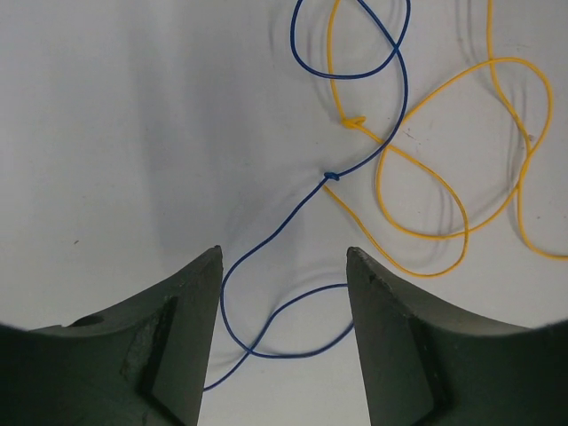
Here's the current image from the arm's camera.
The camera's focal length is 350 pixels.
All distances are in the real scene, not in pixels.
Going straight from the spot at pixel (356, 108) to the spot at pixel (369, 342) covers 12.2 centimeters.
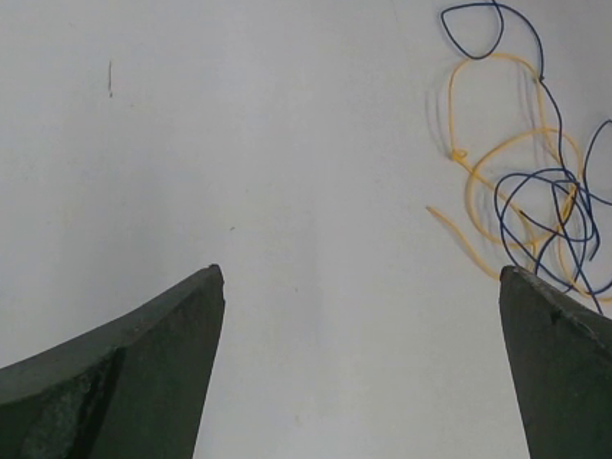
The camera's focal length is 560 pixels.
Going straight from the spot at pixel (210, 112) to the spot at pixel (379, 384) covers 20.8 centimeters.
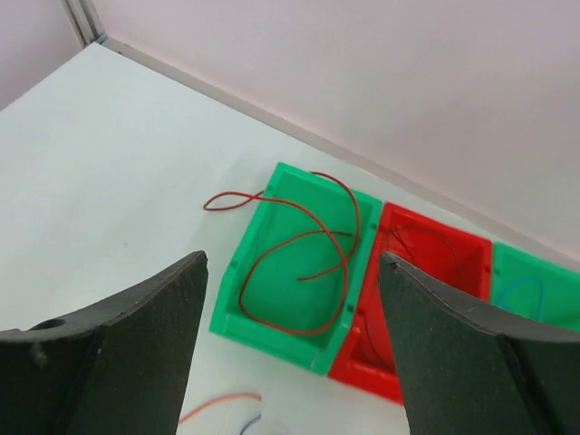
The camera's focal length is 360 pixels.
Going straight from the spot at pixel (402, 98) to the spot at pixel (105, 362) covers 41.2 centimeters.
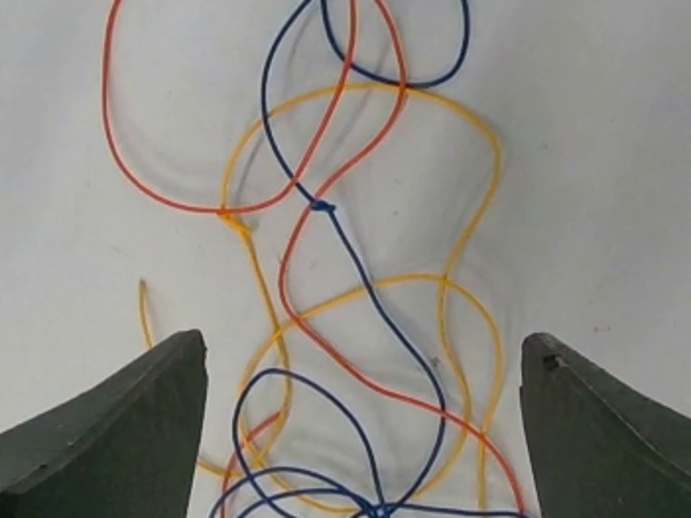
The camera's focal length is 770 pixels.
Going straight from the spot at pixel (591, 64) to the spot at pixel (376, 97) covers 7.6 centimeters.
